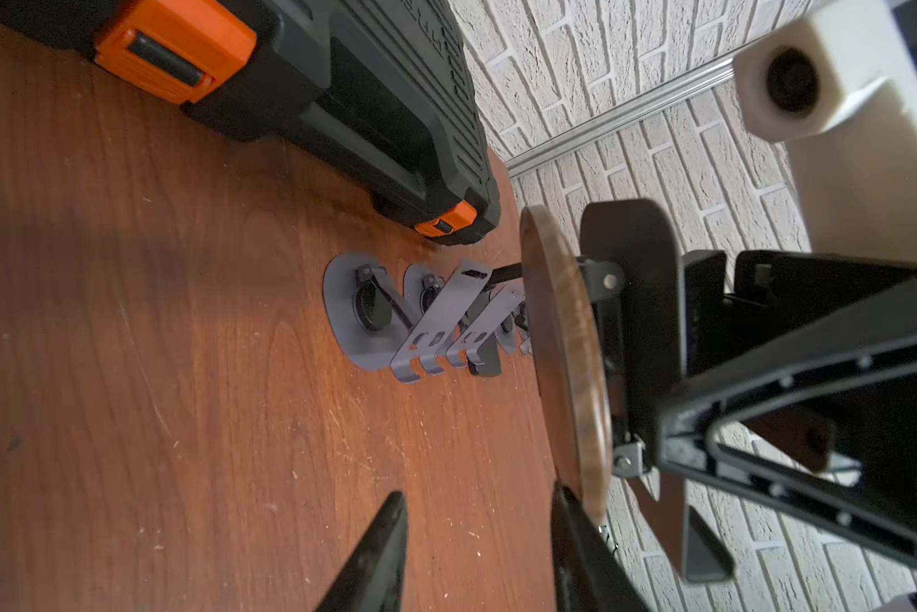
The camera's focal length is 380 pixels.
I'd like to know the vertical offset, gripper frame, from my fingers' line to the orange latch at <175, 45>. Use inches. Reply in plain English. Shift 4.0in up to line up.
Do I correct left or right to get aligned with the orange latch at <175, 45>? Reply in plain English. Left!
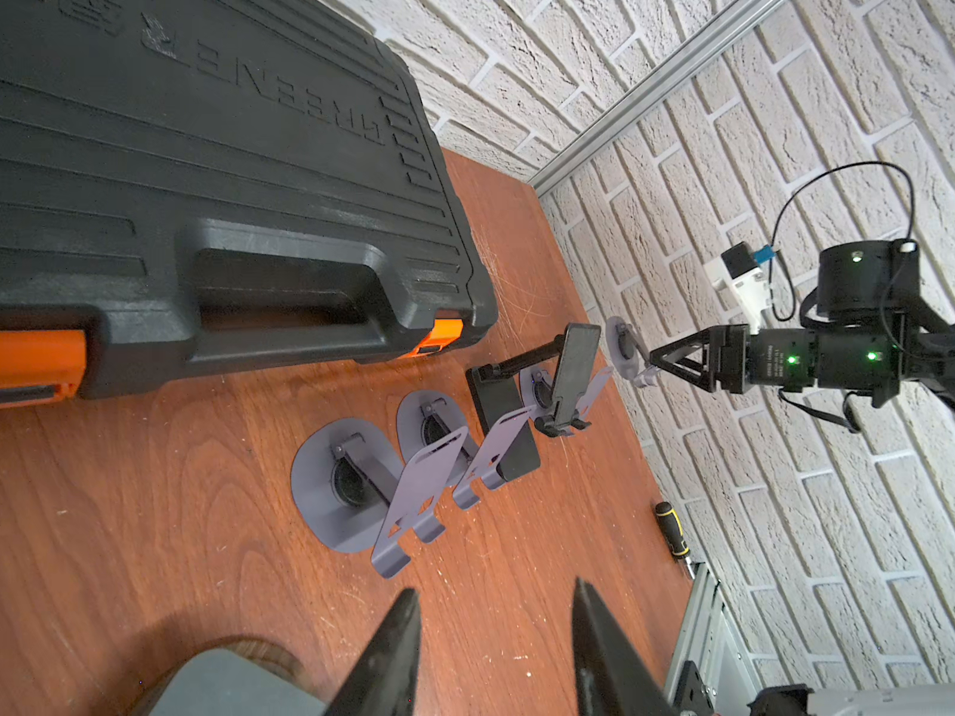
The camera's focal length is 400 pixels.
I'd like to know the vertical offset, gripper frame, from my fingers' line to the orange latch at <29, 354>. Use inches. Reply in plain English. Shift 1.1in up to line up.
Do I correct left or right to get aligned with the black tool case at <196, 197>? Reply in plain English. Left!
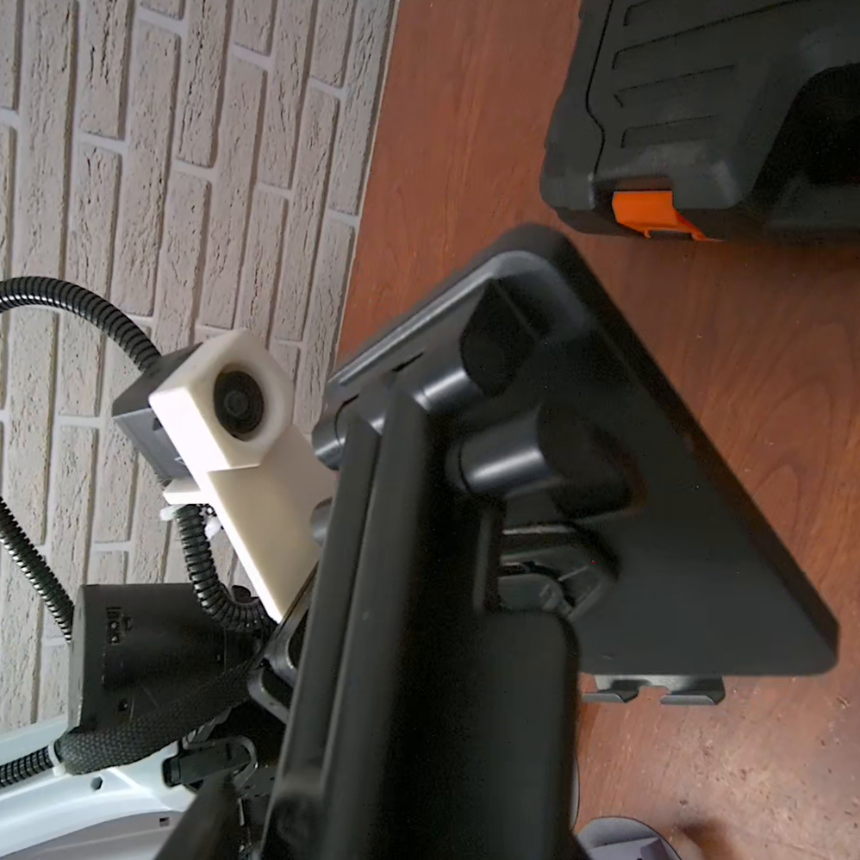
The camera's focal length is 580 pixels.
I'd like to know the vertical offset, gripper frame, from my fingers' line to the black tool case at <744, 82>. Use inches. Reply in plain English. Shift 4.5in up to line up.
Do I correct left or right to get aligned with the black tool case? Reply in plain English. Right!
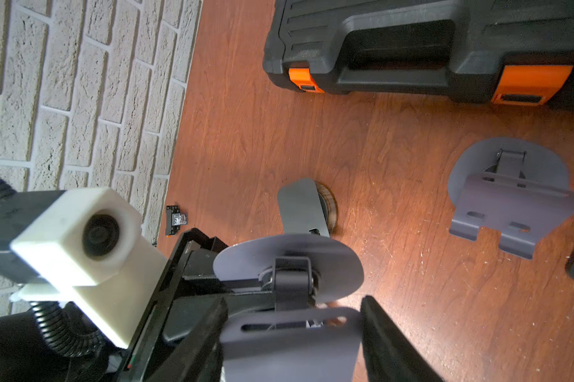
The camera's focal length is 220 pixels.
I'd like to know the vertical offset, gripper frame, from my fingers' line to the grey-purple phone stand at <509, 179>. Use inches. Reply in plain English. Shift 1.0in up to line up.
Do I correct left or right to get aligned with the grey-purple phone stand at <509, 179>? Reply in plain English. Right!
